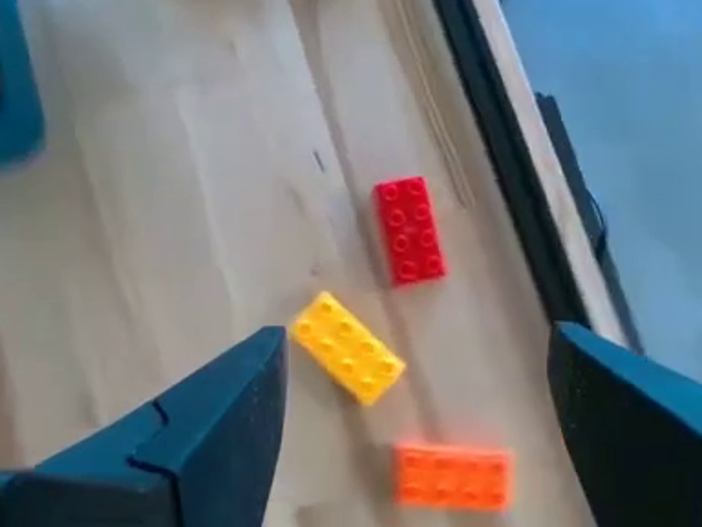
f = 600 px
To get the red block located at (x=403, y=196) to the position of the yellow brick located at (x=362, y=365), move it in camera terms 1 inch left, 4 inches down and 1 inch back.
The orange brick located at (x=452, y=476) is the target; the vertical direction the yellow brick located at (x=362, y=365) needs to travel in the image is down.
